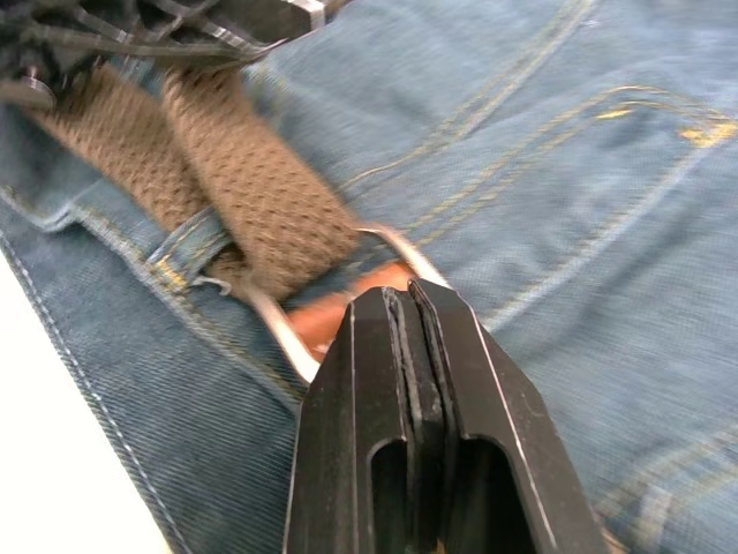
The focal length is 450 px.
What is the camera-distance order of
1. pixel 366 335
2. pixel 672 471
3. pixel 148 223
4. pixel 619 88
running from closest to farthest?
pixel 366 335 → pixel 672 471 → pixel 148 223 → pixel 619 88

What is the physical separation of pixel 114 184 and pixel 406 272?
0.315 feet

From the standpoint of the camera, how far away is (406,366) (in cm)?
6.7

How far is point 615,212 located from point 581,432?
0.071m

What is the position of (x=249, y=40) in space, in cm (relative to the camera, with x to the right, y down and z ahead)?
(-2.7, -5.2, 10.3)

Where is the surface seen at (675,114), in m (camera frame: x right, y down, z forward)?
(0.111, -0.056, 0.161)

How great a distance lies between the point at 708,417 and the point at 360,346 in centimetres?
9.0

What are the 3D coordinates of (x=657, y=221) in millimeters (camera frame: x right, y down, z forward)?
(88, -15, 136)

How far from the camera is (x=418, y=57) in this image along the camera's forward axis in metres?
0.196

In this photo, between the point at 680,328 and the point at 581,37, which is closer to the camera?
the point at 680,328

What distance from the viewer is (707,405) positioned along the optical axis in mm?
104

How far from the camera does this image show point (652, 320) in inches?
4.68

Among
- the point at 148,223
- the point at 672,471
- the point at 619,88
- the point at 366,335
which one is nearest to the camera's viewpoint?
the point at 366,335

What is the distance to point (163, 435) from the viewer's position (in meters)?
0.107

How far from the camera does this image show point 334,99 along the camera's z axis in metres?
0.182

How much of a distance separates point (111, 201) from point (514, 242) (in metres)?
0.123

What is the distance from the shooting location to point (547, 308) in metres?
0.121

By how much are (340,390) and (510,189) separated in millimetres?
106

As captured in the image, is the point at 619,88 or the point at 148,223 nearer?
the point at 148,223

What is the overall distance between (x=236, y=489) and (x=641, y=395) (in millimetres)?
97

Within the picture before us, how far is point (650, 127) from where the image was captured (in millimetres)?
158

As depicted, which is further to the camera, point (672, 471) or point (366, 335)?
point (672, 471)

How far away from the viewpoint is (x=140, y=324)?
0.125 m
